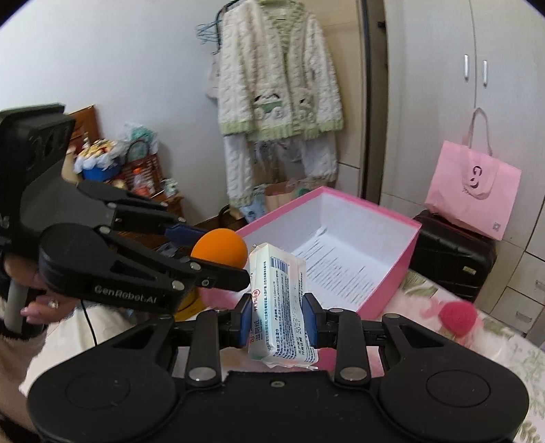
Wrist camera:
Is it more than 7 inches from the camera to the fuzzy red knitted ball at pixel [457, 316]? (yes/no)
yes
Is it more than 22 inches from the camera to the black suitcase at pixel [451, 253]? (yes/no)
yes
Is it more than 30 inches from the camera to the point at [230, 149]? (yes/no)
yes
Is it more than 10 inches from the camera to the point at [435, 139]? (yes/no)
yes
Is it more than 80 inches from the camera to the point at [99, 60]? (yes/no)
no
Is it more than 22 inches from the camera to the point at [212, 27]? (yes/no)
yes
